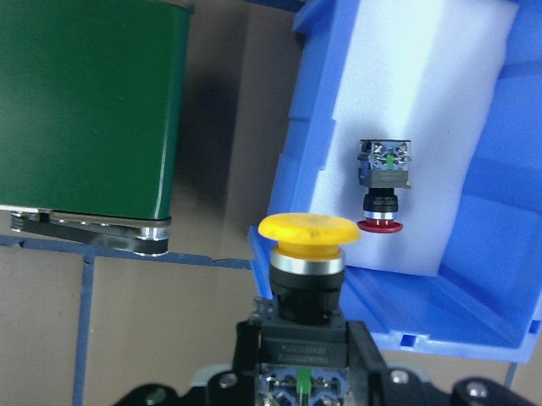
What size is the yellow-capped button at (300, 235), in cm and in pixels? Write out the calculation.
True span: about 3.9 cm
Endpoints: (258, 230), (352, 241)
Span in pixels = sqrt((352 - 258)^2 + (241 - 230)^2) = 95 px
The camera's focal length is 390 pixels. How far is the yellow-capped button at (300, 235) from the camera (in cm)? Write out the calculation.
Distance from the camera = focal length * true span / span in pixels = 390 * 3.9 / 95 = 16.0 cm
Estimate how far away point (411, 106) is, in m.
0.349
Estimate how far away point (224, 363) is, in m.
0.402
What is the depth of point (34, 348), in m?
0.368
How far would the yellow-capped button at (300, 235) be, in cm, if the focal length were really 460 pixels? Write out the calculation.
Distance from the camera = focal length * true span / span in pixels = 460 * 3.9 / 95 = 18.9 cm
